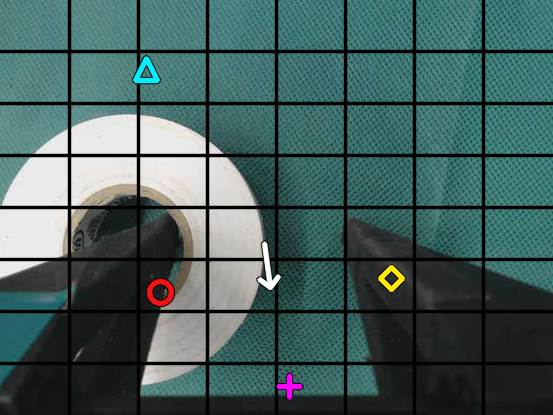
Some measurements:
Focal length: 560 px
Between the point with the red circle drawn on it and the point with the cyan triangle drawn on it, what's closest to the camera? The point with the red circle drawn on it.
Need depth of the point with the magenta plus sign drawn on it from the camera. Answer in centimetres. 16.9 centimeters.
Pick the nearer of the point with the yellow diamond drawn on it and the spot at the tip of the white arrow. The point with the yellow diamond drawn on it.
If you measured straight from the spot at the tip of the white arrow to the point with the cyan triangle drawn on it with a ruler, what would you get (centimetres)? 7.6 centimeters.
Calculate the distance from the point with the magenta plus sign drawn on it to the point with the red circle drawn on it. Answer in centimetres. 5.2 centimeters.
